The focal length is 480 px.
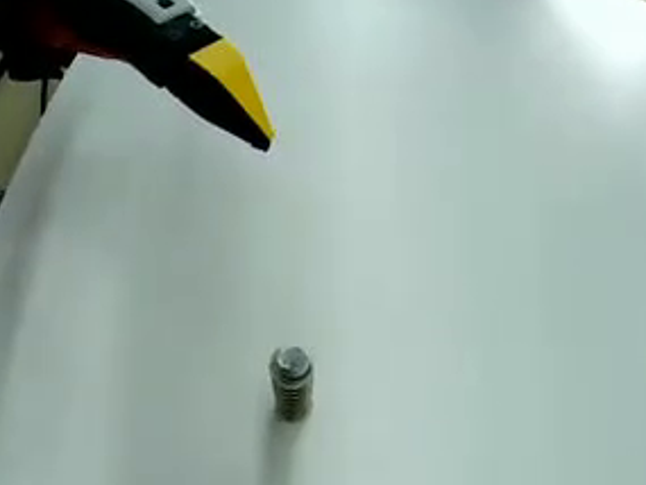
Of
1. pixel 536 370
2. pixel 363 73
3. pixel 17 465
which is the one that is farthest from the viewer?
pixel 363 73

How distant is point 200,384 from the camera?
0.693 feet

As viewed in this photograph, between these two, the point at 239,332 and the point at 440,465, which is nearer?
the point at 440,465

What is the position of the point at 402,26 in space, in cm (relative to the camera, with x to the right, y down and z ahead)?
(7.2, -19.6, 39.5)

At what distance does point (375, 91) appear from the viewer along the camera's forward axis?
335 mm

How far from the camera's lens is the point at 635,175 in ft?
1.049

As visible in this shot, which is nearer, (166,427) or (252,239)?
(166,427)

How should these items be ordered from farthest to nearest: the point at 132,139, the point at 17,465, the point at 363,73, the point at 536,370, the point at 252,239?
the point at 363,73, the point at 132,139, the point at 252,239, the point at 536,370, the point at 17,465

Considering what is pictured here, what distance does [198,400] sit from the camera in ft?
0.679

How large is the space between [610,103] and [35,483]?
50.6 centimetres

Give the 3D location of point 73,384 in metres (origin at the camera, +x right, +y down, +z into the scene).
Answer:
(-0.123, 0.065, 0.208)

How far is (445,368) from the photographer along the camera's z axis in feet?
0.730

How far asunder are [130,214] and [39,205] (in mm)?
69

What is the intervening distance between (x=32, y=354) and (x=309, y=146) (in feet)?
0.662

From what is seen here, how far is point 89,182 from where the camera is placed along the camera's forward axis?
0.281 meters

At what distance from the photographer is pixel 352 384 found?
215 millimetres

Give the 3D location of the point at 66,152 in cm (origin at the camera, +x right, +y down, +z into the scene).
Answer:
(-17.1, -7.2, 29.8)

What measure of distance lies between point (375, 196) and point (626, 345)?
0.170 metres

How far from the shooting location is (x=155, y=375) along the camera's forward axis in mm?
212

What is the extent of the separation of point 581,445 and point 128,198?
28.6cm

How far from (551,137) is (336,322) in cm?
22.7

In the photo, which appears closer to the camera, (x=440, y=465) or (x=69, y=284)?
(x=440, y=465)

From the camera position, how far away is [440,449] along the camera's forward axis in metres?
0.200
